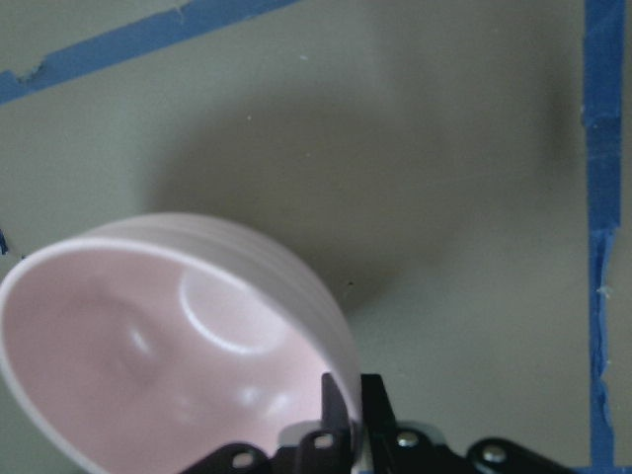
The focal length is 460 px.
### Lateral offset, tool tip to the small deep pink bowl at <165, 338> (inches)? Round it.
3in left.

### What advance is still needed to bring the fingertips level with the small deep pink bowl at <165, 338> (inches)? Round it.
1in.

